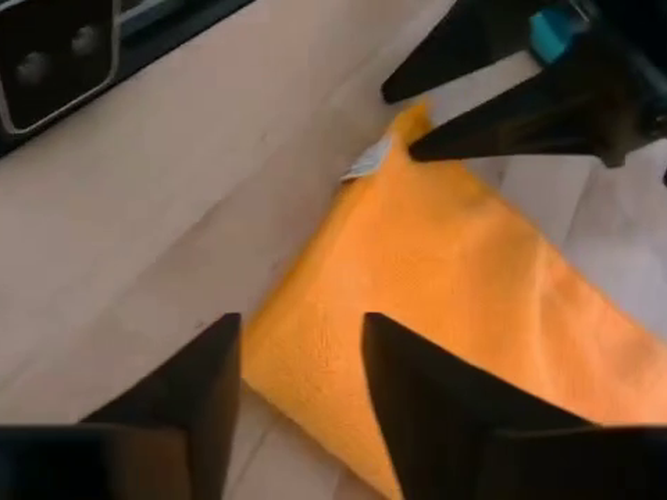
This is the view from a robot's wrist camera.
(1) is the gripper right of the orange cloth seen at (x=425, y=254)
A) Yes
B) No
Solution: B)
(2) How far in the gripper's pointing direction does the orange cloth seen at (x=425, y=254) lie beyond the fingertips?
A) 2 cm
B) 4 cm
C) 1 cm
D) 8 cm
Solution: D)
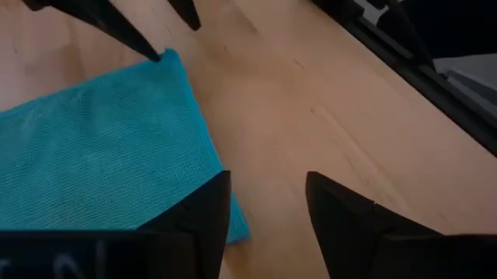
(3) is the gripper right of the teal towel seen at (x=107, y=152)
A) No
B) Yes
Solution: B)
(4) How far in the gripper's pointing direction does the teal towel seen at (x=107, y=152) lie beyond the fingertips?
A) 5 cm
B) 2 cm
Solution: A)
